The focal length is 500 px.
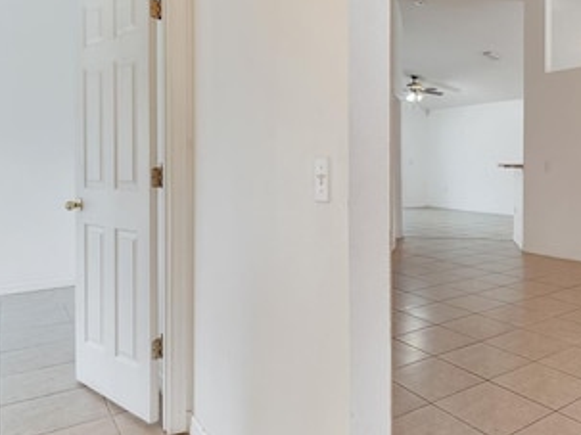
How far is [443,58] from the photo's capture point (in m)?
8.02

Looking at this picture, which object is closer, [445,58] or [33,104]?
[33,104]

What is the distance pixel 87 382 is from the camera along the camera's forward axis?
118 inches

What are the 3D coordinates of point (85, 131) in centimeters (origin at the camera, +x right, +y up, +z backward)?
(-104, 48, -289)

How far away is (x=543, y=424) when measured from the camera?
2.13 meters

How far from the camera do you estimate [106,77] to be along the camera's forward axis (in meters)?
2.68

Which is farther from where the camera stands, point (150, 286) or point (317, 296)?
point (150, 286)

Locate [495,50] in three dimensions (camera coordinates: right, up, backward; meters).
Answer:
(3.30, 2.68, -7.32)

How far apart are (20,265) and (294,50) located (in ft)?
14.2

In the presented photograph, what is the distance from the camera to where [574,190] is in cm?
510

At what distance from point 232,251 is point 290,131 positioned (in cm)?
64

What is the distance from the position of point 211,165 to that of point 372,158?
105 centimetres

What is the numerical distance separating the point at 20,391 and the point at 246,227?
187 cm

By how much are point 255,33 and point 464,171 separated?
10.5 meters

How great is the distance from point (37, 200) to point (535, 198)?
16.9 feet

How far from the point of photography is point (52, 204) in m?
5.07

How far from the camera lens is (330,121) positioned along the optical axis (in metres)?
1.29

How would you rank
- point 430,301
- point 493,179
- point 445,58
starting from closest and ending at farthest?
point 430,301 → point 445,58 → point 493,179

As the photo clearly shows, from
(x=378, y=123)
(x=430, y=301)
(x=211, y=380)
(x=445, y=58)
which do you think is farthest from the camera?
(x=445, y=58)

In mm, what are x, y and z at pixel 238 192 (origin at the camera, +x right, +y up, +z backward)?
(-167, 101, -1900)

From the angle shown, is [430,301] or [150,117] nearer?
[150,117]

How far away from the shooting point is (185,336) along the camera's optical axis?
244 cm

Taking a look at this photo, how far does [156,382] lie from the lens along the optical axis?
2.53 metres
